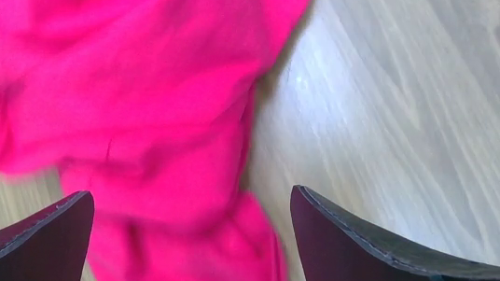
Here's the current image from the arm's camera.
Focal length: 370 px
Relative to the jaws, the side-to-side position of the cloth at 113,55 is 5 centimetres left.
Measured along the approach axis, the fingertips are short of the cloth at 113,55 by 12 centimetres.
